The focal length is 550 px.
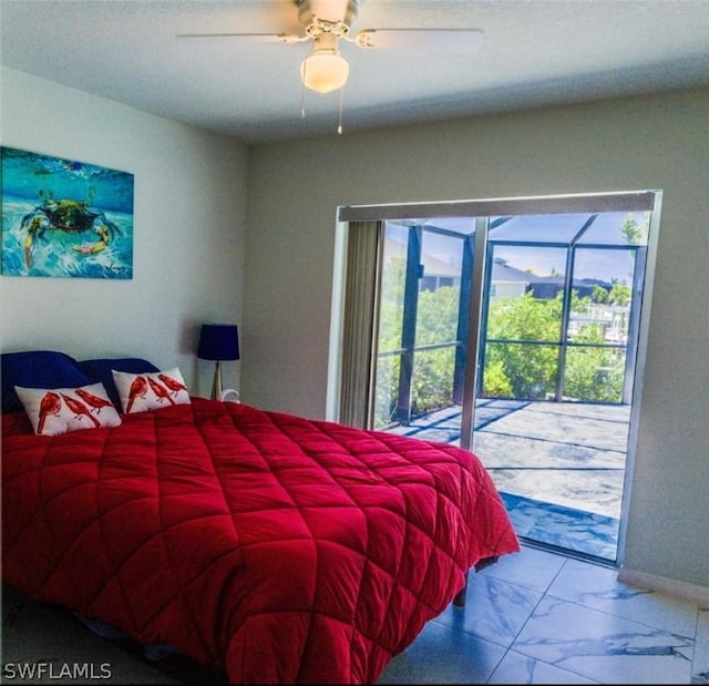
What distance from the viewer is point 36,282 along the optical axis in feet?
10.1

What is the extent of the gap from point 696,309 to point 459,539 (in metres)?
1.65

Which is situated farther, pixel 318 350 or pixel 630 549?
pixel 318 350

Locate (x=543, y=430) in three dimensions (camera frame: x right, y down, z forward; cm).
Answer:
(128, 59, 371)

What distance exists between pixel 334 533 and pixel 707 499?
2074mm

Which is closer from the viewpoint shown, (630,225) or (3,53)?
(3,53)

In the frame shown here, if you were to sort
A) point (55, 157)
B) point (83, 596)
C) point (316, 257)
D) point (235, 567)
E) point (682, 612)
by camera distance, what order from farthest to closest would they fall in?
point (316, 257) → point (55, 157) → point (682, 612) → point (83, 596) → point (235, 567)

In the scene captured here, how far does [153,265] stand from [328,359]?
1.36 metres

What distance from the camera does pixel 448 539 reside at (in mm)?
2174

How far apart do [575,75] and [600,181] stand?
1.91 feet

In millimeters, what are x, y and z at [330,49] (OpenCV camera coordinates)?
(-92, -1134, 2117)

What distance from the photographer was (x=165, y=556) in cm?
169

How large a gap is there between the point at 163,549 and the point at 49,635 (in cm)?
83

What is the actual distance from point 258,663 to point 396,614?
594mm

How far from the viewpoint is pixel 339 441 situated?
8.86 ft

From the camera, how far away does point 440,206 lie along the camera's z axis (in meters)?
3.49

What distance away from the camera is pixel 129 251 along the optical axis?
351 cm

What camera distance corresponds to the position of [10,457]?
230 cm

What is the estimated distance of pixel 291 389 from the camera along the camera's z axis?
13.6 ft

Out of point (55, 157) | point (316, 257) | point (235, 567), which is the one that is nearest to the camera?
point (235, 567)

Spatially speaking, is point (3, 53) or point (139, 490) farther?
point (3, 53)

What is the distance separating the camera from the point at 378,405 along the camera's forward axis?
13.3 feet

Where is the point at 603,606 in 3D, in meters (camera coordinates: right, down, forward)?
(1.19, 1.26, 2.62)
